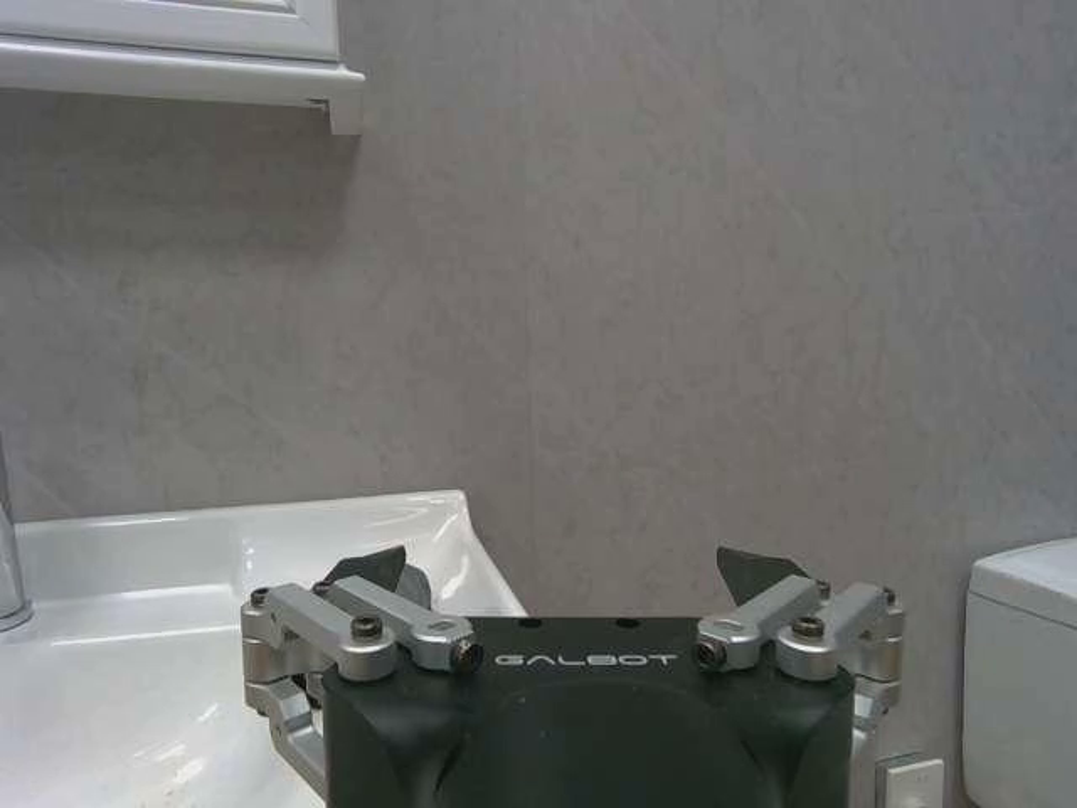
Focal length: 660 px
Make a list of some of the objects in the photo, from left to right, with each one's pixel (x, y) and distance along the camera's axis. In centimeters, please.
- white ceramic sink: [123, 685], 50.9 cm
- white wall cabinet: [243, 51], 52.1 cm
- white toilet tank: [1020, 677], 80.4 cm

